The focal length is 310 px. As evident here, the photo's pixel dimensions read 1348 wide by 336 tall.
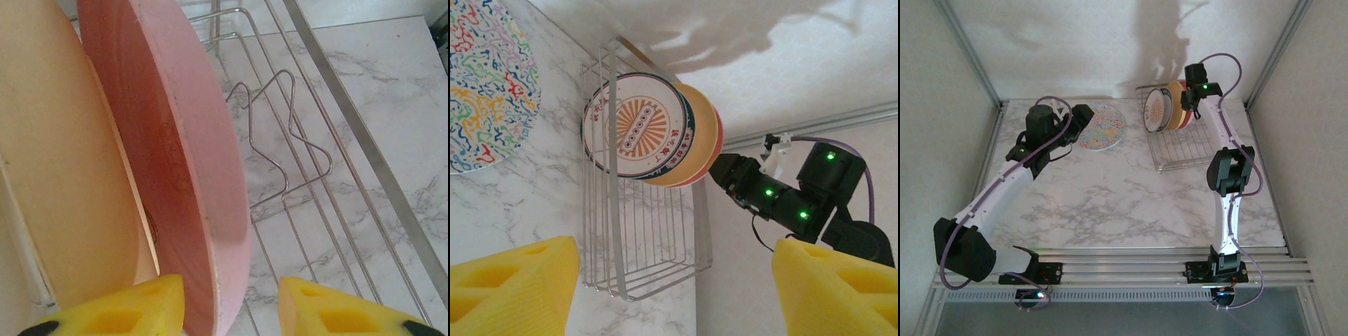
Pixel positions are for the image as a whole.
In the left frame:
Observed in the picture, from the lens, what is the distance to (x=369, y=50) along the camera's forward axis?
1.084ft

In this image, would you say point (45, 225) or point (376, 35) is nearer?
point (45, 225)

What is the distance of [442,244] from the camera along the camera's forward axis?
0.937 ft

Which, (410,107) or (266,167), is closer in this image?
(266,167)

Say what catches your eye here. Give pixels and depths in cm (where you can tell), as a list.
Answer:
- yellow plate [50,138]: 7.7 cm
- pink-red plate [175,138]

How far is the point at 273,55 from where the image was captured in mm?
319

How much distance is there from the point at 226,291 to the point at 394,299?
0.802 ft

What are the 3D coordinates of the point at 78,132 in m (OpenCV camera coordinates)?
(-0.040, -0.010, 0.084)

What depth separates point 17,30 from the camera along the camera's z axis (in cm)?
8.4

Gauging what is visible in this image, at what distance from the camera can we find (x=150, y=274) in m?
0.102

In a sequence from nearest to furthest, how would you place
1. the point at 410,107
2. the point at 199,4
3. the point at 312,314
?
1. the point at 312,314
2. the point at 199,4
3. the point at 410,107

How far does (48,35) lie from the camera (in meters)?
0.091

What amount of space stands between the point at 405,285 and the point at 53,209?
0.304 m

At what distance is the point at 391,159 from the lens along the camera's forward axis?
0.303 m

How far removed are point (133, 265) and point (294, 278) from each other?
0.047 meters

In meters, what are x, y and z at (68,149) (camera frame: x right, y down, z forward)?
(-0.040, -0.005, 0.080)

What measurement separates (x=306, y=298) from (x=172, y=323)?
35 millimetres

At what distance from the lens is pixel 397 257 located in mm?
268
